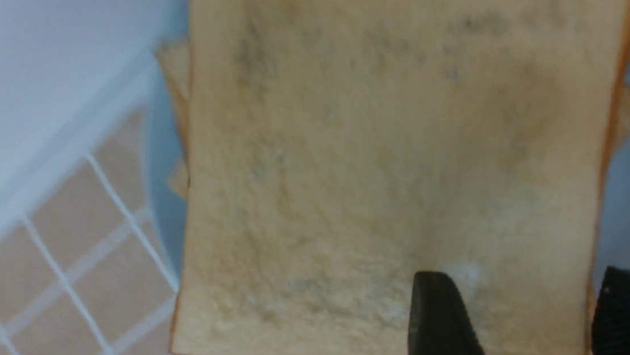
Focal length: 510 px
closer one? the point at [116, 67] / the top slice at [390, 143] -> The top slice at [390, 143].
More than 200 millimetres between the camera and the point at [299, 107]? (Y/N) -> N.
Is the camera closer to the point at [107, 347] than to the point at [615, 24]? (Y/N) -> N.
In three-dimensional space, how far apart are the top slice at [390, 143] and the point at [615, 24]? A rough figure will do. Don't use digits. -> Sixty-three millimetres.
